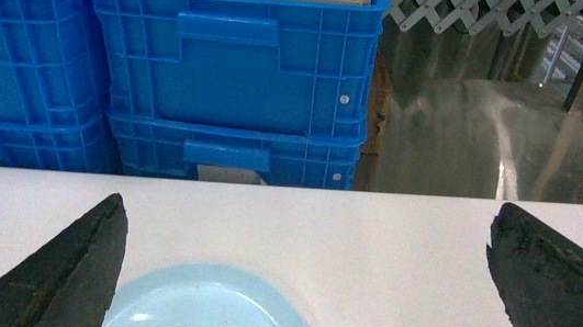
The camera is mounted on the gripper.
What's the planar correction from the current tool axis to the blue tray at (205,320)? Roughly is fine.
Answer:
Left: 0.06 metres, down: 0.25 metres.
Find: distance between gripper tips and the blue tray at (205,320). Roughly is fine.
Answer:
0.30 metres.
